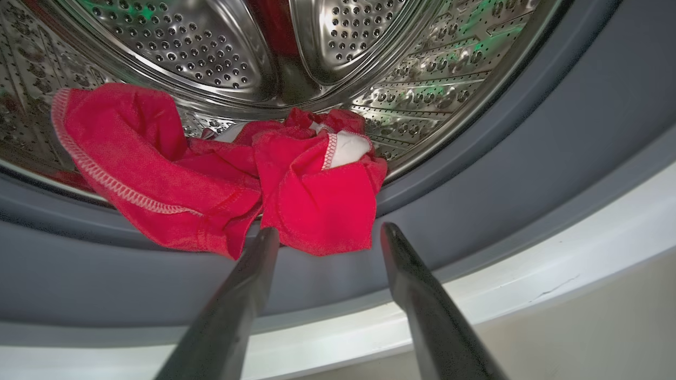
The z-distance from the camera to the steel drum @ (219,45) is 13.6 in.
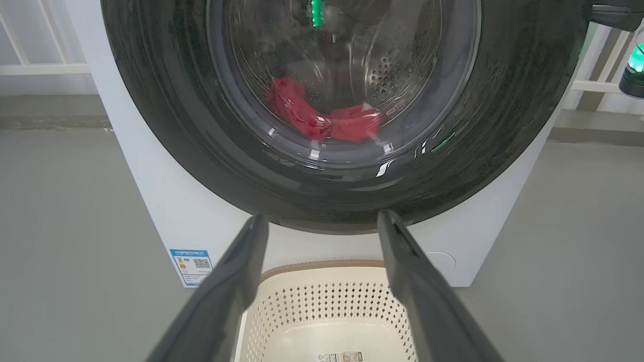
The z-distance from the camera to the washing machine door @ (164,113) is 12.6 in.
